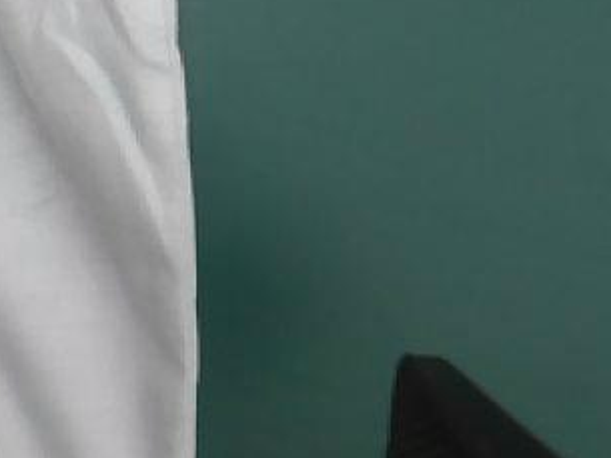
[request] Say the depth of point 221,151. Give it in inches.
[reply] ~8.8 in
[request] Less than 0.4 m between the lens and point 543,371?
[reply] yes
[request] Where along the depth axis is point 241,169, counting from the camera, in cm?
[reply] ~22.5 cm
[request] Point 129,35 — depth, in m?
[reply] ~0.199 m
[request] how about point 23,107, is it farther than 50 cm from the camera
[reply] no
